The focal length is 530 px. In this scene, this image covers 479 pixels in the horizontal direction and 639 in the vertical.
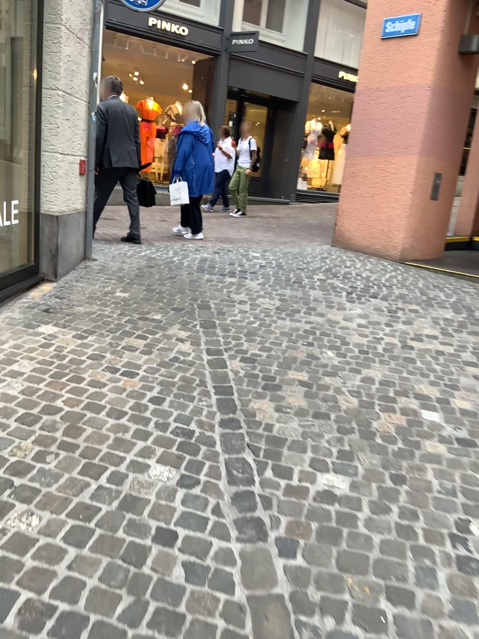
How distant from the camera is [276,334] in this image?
3.66m

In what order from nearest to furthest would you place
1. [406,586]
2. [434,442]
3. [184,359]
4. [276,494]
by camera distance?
[406,586]
[276,494]
[434,442]
[184,359]

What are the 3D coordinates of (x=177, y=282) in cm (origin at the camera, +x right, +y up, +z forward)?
(-53, 26, 462)

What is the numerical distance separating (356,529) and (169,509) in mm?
677

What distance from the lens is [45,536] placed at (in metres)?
1.70

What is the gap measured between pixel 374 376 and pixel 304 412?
64 cm

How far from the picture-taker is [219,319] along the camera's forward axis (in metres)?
3.86

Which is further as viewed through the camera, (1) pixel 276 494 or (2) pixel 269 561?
(1) pixel 276 494

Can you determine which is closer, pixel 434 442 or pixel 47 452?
pixel 47 452

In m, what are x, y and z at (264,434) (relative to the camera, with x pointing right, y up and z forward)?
(0.12, -0.57, 2.49)

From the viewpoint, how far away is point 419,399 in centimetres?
291

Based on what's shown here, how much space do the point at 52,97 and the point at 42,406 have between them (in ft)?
8.45

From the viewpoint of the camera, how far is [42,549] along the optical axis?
65.3 inches

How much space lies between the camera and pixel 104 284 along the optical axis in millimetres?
4309

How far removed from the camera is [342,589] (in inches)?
65.7

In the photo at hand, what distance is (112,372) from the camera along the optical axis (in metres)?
2.86

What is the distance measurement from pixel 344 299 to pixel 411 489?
246cm

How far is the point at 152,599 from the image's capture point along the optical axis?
1.55 m

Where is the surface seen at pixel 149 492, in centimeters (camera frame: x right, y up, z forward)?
(-33, -67, 199)

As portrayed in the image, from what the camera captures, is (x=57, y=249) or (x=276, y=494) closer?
(x=276, y=494)

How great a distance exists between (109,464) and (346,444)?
1058 millimetres

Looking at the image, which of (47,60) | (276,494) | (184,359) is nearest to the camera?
(276,494)

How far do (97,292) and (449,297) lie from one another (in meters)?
3.03
